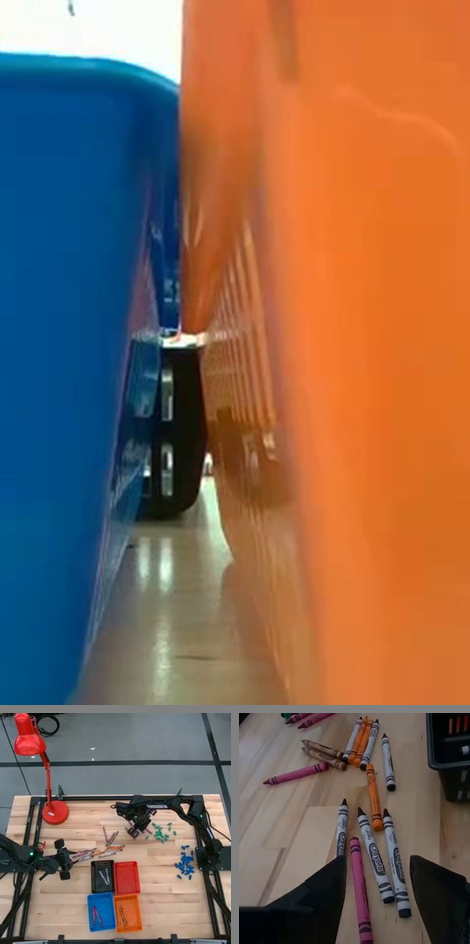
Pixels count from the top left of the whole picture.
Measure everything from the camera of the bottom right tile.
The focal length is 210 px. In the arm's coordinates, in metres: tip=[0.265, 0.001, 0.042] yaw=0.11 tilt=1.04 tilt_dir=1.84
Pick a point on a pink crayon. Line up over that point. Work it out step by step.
Pink crayon: at (360, 886)
Where the gripper would land: (394, 896)
Offset right in the picture ~ -0.025 m
Offset up in the picture ~ 0.011 m
Picture right, in the arm's axes = (cos(yaw), sin(yaw)) = (cos(0.11), sin(0.11)) = (0.994, 0.110)
Picture up, in the arm's axes = (-sin(yaw), cos(yaw)) = (-0.110, 0.994)
Move = offset right * picture right + offset up * picture up = -0.025 * (0.994, 0.110) + 0.011 * (-0.110, 0.994) = (-0.026, 0.008) m
Target = tip + move = (0.265, 0.001) + (-0.026, 0.008) = (0.239, 0.009) m
Distance to move = sqrt((-0.026)**2 + 0.008**2) = 0.027 m
Already lined up (within 0.02 m)? 0.027 >= 0.02, so no
